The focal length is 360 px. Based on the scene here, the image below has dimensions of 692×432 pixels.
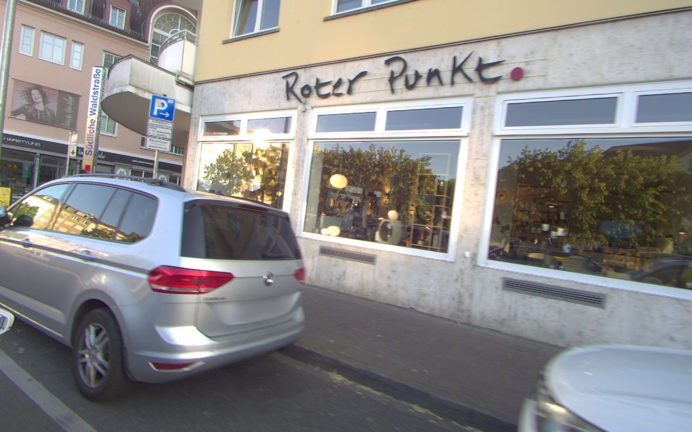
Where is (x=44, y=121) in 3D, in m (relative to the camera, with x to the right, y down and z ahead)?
(-17.72, -5.89, 20.81)

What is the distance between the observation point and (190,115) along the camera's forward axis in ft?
31.1

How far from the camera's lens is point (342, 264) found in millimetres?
6772

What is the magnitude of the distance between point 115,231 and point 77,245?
395 millimetres

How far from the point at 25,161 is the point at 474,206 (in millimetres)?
31365

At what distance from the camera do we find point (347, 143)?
7.03 m

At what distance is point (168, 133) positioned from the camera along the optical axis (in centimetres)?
673

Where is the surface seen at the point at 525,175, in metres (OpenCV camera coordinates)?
(6.79, -1.85, 13.58)

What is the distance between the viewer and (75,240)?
2939 millimetres

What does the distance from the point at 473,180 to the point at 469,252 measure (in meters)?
1.09

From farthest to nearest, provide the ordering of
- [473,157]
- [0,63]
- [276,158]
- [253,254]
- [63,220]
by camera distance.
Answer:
[276,158] → [0,63] → [473,157] → [63,220] → [253,254]

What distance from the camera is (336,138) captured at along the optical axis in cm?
695

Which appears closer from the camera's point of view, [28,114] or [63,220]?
[63,220]

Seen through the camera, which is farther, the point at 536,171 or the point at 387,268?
the point at 536,171

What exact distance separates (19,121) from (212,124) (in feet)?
61.0

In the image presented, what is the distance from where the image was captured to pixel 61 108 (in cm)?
2125

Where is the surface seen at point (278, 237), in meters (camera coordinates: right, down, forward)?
(-0.64, 0.11, 3.29)

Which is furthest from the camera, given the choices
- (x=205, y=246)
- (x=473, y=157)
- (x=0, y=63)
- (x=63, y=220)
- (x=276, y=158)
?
(x=276, y=158)

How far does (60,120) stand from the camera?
21241 millimetres

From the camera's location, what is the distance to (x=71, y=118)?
21529 mm

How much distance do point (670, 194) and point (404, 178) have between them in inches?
268

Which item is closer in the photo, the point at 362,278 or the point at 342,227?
the point at 362,278

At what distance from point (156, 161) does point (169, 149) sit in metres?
20.5
